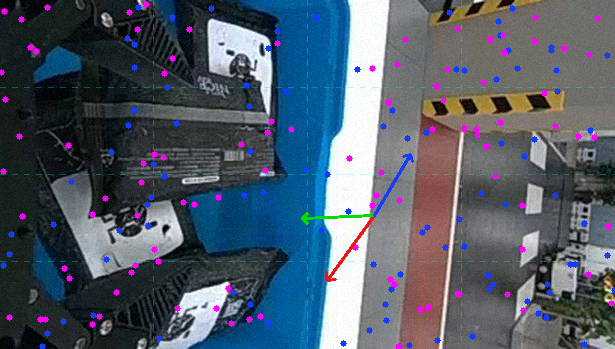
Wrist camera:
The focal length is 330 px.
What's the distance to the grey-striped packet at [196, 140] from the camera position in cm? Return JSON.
{"value_cm": 21.1}
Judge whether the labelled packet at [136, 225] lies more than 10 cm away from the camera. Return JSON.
{"value": true}
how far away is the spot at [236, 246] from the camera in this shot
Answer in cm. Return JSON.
{"value_cm": 29.1}
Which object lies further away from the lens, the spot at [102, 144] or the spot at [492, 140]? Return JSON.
{"value": "spot at [492, 140]"}
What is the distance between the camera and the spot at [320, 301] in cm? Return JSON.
{"value_cm": 27.0}
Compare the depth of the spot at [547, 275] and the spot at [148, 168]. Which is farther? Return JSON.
{"value": "spot at [547, 275]"}
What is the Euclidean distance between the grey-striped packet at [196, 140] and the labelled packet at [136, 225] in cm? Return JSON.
{"value_cm": 6.2}
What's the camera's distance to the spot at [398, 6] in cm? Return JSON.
{"value_cm": 194.2}
